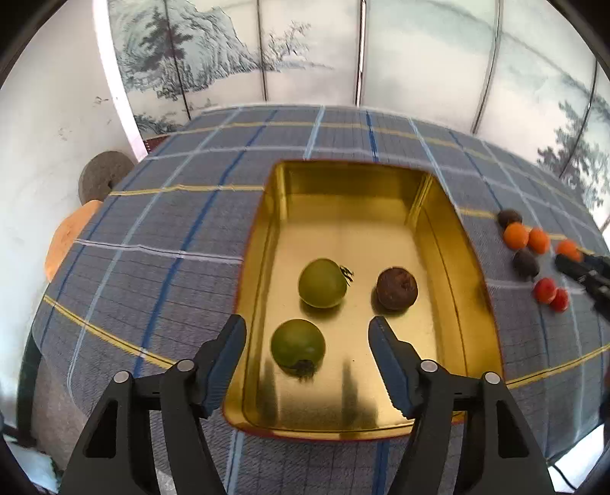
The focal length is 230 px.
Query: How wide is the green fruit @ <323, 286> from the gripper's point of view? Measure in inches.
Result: 1.4
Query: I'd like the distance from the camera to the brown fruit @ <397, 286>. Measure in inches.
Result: 6.7
